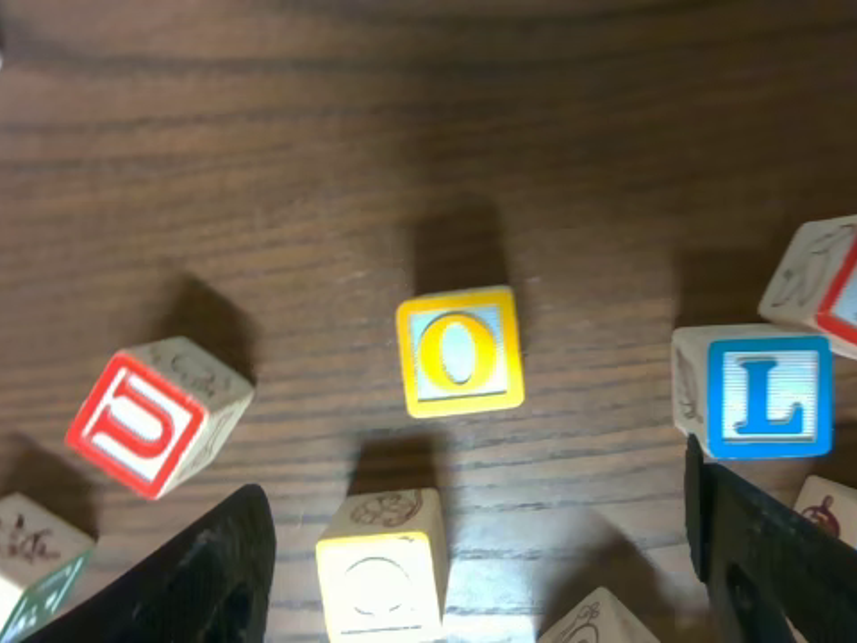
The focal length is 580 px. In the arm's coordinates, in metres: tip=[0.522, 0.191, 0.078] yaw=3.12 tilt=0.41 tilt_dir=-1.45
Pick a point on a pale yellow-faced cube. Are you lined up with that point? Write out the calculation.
Pale yellow-faced cube: at (381, 547)
Going straight down, the gripper lands at: (486, 426)
Gap right in the picture ≈ -0.025 m
Gap up in the picture ≈ -0.026 m
Picture right, in the arm's axes = (cos(yaw), sin(yaw)) = (cos(3.12), sin(3.12)) = (-1.000, 0.022)
Picture up, in the arm's axes = (-sin(yaw), cos(yaw)) = (-0.022, -1.000)
Move = gap right × picture right + gap up × picture up = -0.025 × (-1.000, 0.022) + (-0.026) × (-0.022, -1.000) = (0.026, 0.025) m
New position = tip + move = (0.522, 0.191) + (0.026, 0.025) = (0.548, 0.216) m
Length of the move = √(0.026² + 0.025²) = 0.036 m
Lined up (within 0.02 m)? 0.036 ≥ 0.02, so no
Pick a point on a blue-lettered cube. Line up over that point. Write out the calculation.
Blue-lettered cube: at (750, 367)
Going straight down, the gripper lands at: (486, 426)
Gap right in the picture ≈ 0.066 m
Gap up in the picture ≈ 0.022 m
Picture right, in the arm's axes = (cos(yaw), sin(yaw)) = (cos(3.12), sin(3.12)) = (-1.000, 0.022)
Picture up, in the arm's axes = (-sin(yaw), cos(yaw)) = (-0.022, -1.000)
Move = gap right × picture right + gap up × picture up = 0.066 × (-1.000, 0.022) + 0.022 × (-0.022, -1.000) = (-0.066, -0.021) m
New position = tip + move = (0.522, 0.191) + (-0.066, -0.021) = (0.456, 0.170) m
Length of the move = √((-0.066)² + (-0.021)²) = 0.069 m
Lined up before moving (within 0.02 m)? 0.069 ≥ 0.02, so no
